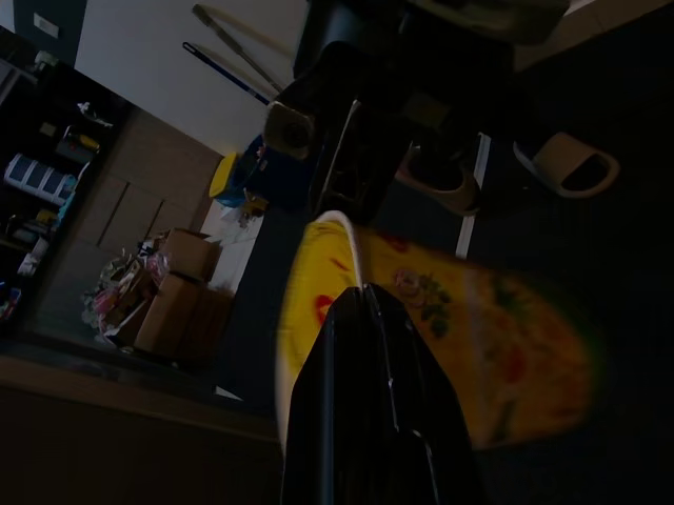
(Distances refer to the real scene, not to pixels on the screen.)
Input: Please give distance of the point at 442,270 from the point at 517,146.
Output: Approx. 0.715m.
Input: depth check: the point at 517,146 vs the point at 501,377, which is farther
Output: The point at 517,146.
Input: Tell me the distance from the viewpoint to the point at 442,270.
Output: Approx. 0.152m.
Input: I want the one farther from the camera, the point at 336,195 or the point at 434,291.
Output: The point at 336,195.
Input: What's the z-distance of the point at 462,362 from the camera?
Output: Approx. 0.139m.
